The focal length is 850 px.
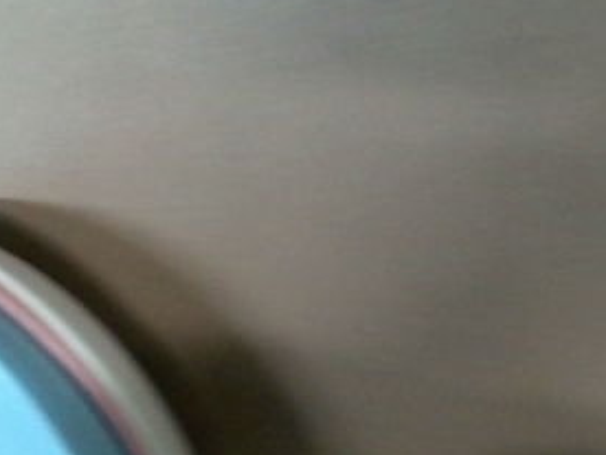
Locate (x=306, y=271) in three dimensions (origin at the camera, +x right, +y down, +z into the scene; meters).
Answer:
(0.001, 0.011, 0.213)

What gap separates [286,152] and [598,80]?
0.07 m

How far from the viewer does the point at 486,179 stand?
0.18m

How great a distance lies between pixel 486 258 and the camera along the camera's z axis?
0.19 m

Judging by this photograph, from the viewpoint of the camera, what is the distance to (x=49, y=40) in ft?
0.77

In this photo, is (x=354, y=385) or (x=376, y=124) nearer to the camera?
(x=376, y=124)

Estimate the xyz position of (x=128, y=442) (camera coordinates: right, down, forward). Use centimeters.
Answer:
(-4.5, 5.6, 21.7)

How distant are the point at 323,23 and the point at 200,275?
0.255 ft

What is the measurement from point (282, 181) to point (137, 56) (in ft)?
0.16

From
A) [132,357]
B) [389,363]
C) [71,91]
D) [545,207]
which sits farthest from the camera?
[132,357]

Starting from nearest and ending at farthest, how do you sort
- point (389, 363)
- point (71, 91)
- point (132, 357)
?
1. point (389, 363)
2. point (71, 91)
3. point (132, 357)

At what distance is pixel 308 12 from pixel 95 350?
10.2 cm

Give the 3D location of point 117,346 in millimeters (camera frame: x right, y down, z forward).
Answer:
(-51, 33, 236)

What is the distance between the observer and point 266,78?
20.2 cm

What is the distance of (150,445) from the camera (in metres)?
0.22

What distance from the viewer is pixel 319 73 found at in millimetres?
194

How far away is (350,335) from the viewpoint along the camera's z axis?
213 millimetres

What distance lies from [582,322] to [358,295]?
5.5cm

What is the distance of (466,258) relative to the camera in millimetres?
189

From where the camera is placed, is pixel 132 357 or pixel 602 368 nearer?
pixel 602 368

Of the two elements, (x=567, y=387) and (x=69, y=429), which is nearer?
(x=567, y=387)

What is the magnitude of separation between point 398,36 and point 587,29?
3.9 cm

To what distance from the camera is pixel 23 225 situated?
26.5 cm
